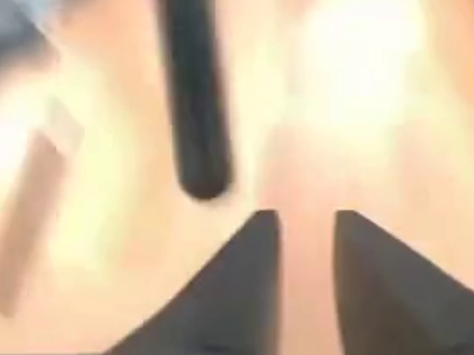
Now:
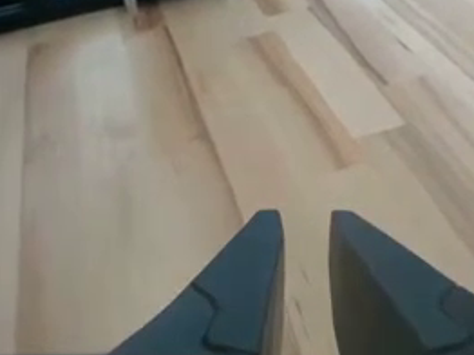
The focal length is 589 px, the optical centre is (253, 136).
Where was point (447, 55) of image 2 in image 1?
out of view
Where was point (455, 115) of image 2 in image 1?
out of view
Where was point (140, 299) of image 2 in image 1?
hidden
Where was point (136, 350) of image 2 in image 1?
on the gripper
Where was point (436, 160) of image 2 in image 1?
out of view
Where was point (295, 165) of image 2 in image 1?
out of view
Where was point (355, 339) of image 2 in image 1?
on the gripper
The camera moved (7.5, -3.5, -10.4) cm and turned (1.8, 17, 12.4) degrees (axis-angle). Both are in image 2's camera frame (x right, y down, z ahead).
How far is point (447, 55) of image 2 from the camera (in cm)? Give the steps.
In image 1: out of view, so can't triangulate
Depth ≈ 48.2 cm
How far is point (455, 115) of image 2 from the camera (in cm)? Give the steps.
In image 1: out of view, so can't triangulate
Depth ≈ 42.2 cm
